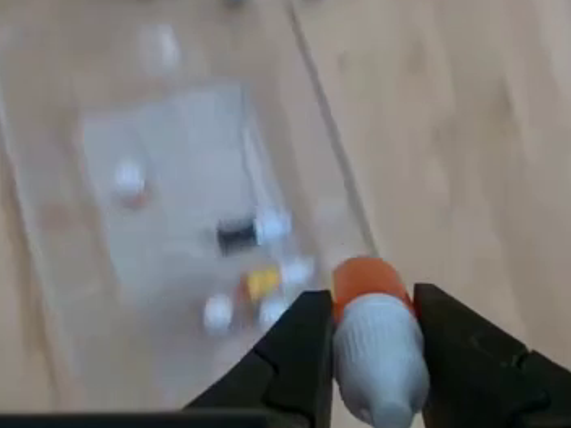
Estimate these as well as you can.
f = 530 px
State how much farther from the camera the spot at pixel 435,94 is than the spot at pixel 38,119.
Answer: ~0.059m
If I'm looking through this camera, how far away is the spot at pixel 103,153?
Answer: ~0.359m
Give the 3D distance separating the spot at pixel 80,357 and the spot at pixel 169,383.
Answer: ~0.058m
